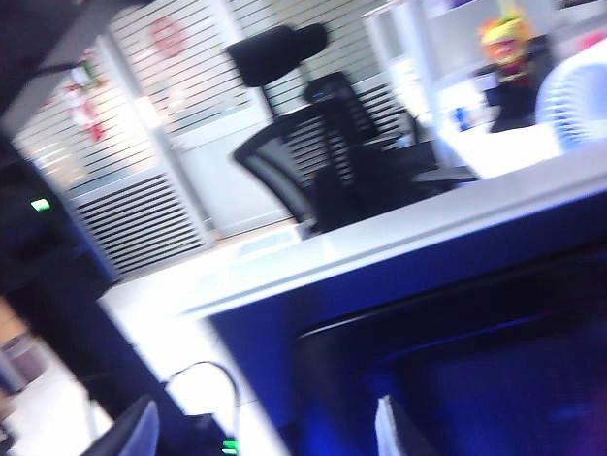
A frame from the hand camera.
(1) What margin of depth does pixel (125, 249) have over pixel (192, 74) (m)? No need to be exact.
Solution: Depth difference is 0.7 m.
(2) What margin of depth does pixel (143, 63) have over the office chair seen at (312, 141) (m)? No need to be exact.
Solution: Depth difference is 1.6 m.
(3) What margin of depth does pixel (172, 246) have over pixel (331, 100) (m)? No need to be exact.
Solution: Depth difference is 2.1 m.
